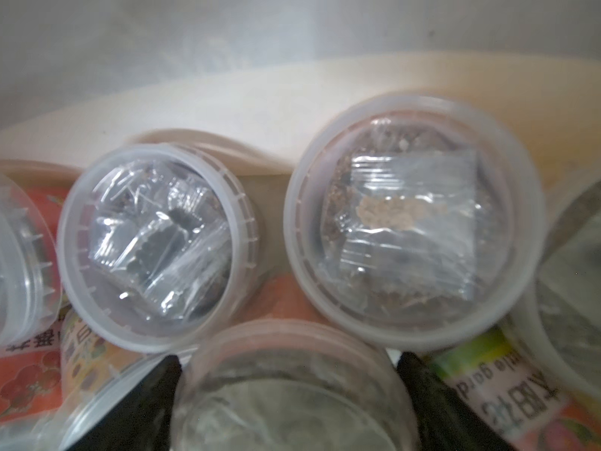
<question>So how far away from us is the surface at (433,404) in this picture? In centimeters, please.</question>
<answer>7.5 cm</answer>
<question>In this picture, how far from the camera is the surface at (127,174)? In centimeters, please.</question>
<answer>9.4 cm</answer>
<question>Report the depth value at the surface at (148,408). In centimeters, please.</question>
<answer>7.2 cm</answer>
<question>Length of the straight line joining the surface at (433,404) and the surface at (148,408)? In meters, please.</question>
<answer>0.083 m</answer>
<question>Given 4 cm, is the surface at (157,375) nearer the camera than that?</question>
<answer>No</answer>
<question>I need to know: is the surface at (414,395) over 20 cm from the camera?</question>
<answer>No</answer>
